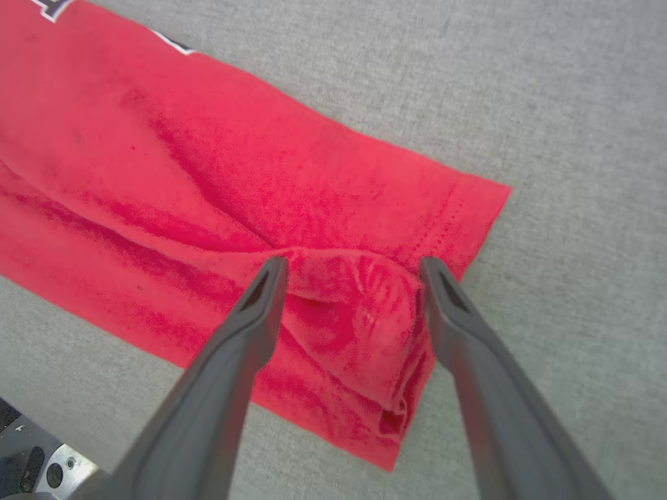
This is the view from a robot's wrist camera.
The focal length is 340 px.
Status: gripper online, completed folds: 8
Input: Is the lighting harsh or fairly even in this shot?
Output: Fairly even and soft
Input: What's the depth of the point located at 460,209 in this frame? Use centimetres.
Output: From where the picture was taken, the point located at 460,209 is about 12.9 centimeters away.
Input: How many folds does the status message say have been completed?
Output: 8 folds
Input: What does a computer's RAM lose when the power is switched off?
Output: The data stored in it
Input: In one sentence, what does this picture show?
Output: Two grey gripper fingers are positioned around a fold in a red cloth lying on a grey surface.
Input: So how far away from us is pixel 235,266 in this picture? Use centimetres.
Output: From the viewpoint of this photo, pixel 235,266 is 14.4 centimeters away.
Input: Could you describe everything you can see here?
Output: A red piece of fabric, possibly a garment, lies partly folded on a grey woven-looking surface, with some black and white markings near the top left. Two dark grey gripper fingers reach in from the bottom, on either side of a raised fold. A bit of metallic and black hardware shows in the bottom left corner.
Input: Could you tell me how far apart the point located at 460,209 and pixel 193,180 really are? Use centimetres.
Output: Going straight from the point located at 460,209 to pixel 193,180 covers 11.3 centimeters.
